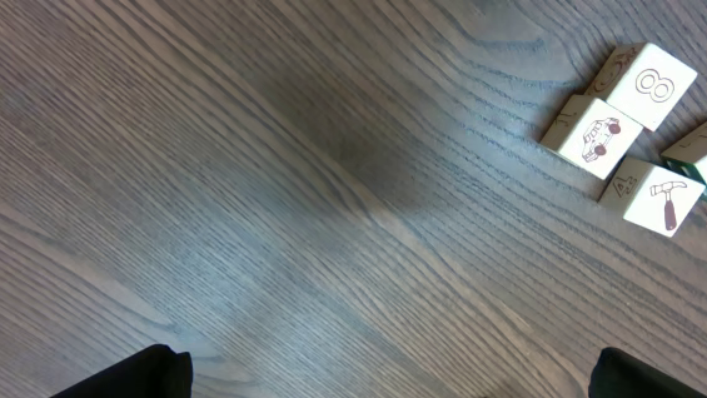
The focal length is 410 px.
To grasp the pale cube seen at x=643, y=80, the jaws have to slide right.
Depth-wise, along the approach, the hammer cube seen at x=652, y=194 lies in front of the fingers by 12.3 centimetres.
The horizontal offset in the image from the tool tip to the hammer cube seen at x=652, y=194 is 14.2 centimetres right.
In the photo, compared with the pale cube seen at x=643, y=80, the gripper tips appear lower.
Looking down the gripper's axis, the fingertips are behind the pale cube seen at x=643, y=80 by 12.9 centimetres.
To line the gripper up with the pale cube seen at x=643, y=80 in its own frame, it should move 12.5 centimetres right and 5.0 centimetres up.
